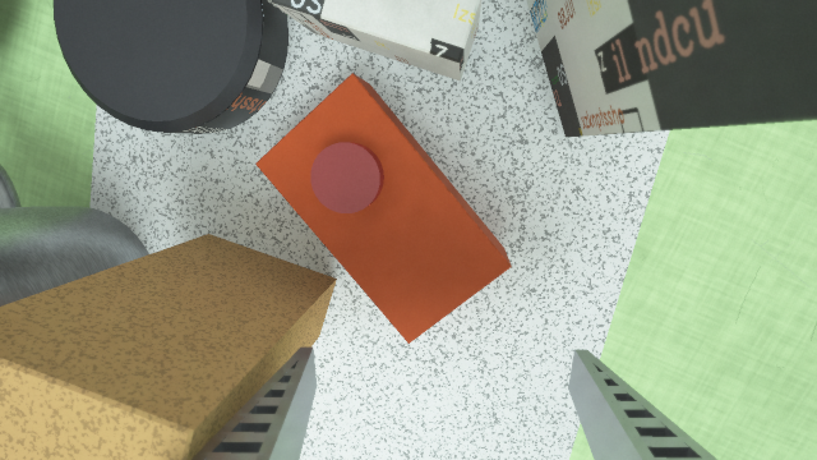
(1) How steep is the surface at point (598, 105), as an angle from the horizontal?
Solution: 90 degrees
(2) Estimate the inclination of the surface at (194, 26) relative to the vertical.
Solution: 90 degrees
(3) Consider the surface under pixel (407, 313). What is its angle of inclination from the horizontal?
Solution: 0 degrees
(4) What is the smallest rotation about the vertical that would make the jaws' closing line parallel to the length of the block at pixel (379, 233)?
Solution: 50 degrees
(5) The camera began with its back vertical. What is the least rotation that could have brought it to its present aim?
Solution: 78 degrees
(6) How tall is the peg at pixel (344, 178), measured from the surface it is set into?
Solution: 1 cm
